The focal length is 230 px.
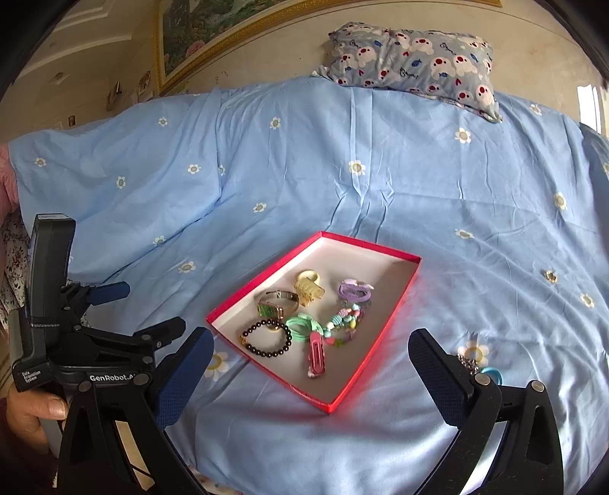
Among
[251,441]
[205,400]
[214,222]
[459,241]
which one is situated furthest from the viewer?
[214,222]

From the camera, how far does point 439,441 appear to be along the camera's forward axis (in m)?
0.138

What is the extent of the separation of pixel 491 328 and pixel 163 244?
2.758ft

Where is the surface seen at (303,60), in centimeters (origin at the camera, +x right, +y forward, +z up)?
(-2.4, 71.1, 83.9)

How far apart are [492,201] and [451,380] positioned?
0.577m

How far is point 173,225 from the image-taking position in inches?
27.03

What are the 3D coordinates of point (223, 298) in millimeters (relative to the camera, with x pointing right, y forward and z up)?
(-145, 373, -63)

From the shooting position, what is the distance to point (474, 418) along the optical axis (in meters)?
0.044

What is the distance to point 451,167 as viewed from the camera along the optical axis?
0.494 m

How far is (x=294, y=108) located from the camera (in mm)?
632

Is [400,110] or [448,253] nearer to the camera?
[448,253]

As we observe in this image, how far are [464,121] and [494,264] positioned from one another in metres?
0.414

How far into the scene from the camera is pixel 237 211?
74.4cm

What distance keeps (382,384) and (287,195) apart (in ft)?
1.972

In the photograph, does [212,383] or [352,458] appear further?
[212,383]

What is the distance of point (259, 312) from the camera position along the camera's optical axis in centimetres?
32.4

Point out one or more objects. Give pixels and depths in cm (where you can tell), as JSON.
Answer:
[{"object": "cartoon-print pillow", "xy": [411, 63]}, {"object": "blue ring", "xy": [493, 373]}, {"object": "red box", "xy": [388, 328], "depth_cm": 27.1}]

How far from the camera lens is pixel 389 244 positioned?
453 mm
